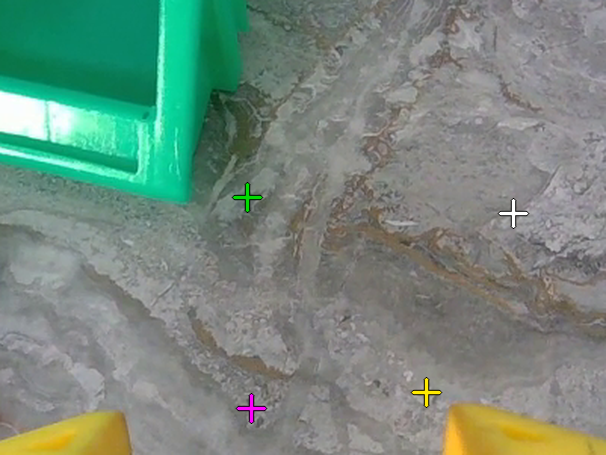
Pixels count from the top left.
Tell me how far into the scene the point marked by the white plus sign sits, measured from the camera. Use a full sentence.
The distance between the camera and the point marked by the white plus sign comes out to 205 mm.

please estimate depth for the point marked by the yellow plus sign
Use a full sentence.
The estimated depth of the point marked by the yellow plus sign from the camera is 188 mm.

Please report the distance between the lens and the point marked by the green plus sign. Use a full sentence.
Seen from the camera, the point marked by the green plus sign lies at a depth of 208 mm.

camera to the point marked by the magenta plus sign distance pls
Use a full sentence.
By my estimate, the point marked by the magenta plus sign is 187 mm from the camera.

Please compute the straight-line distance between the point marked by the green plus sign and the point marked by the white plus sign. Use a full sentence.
The direct distance between the point marked by the green plus sign and the point marked by the white plus sign works out to 92 mm.

